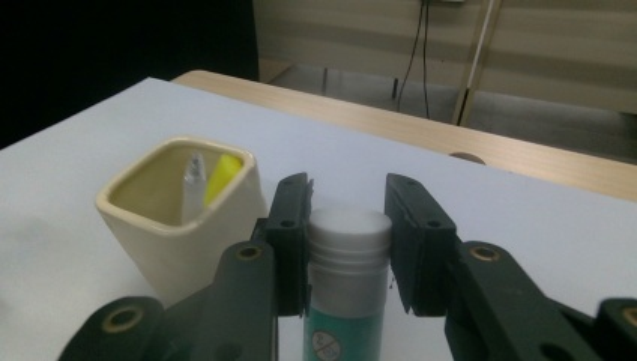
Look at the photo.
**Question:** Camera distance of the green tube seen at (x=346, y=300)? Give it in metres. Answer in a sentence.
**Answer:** The depth of the green tube seen at (x=346, y=300) is 0.090 metres.

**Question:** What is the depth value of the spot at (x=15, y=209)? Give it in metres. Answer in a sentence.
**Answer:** The distance between the lens and the spot at (x=15, y=209) is 0.346 metres.

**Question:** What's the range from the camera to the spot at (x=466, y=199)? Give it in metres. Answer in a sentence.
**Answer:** Along the camera's viewing axis, the spot at (x=466, y=199) is 0.325 metres out.

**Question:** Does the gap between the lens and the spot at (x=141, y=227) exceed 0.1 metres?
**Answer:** yep

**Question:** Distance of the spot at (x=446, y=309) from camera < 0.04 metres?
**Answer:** nope

